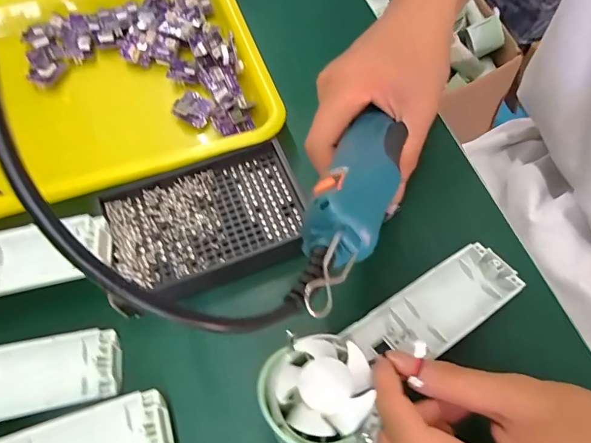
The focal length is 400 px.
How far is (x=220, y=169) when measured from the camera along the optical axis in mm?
312

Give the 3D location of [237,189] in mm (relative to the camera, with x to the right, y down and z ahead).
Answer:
(-41, -22, 304)

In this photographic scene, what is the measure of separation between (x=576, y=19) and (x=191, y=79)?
0.29 metres

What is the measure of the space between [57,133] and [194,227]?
7.36 inches

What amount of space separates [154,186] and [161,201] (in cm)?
1.3

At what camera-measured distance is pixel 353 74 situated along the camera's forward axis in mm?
249

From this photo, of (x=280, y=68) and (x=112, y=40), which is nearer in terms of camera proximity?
(x=112, y=40)

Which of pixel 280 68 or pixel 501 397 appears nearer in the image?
pixel 501 397

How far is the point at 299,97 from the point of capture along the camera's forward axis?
617 mm

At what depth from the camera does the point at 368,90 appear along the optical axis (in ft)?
0.81

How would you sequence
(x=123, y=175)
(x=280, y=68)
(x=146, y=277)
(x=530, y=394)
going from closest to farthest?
(x=530, y=394) → (x=146, y=277) → (x=123, y=175) → (x=280, y=68)

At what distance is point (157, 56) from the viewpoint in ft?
1.27

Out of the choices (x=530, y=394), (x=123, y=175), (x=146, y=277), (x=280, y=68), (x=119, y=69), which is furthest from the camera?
(x=280, y=68)

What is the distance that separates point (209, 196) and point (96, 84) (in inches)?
6.90

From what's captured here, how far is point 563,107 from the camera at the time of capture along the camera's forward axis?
1.007 ft

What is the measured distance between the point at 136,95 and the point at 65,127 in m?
0.07

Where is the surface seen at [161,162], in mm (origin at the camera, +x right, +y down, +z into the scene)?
(-94, -40, 303)

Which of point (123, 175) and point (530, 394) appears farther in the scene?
point (123, 175)

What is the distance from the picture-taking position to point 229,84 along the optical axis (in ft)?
1.19

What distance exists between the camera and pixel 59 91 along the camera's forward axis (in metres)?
0.38

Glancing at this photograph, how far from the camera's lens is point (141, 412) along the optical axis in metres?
0.21

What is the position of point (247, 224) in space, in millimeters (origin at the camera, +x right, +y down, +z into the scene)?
(-33, 4, 287)

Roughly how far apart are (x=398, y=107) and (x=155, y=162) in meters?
0.17
